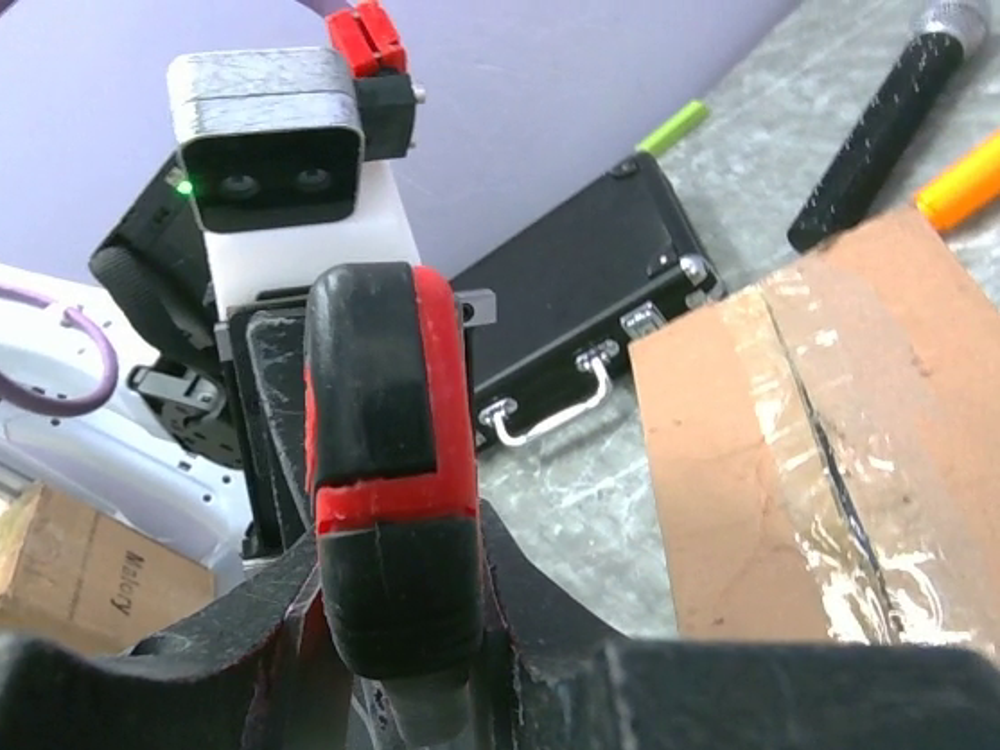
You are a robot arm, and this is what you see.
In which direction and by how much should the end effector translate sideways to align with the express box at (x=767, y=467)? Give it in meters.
The side-to-side move that centers the gripper on the express box at (x=767, y=467) is 0.155 meters right.
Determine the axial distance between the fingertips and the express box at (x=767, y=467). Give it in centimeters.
Moving straight along its axis, the tool tip reaches the level of the express box at (x=767, y=467) after 11.2 centimeters.
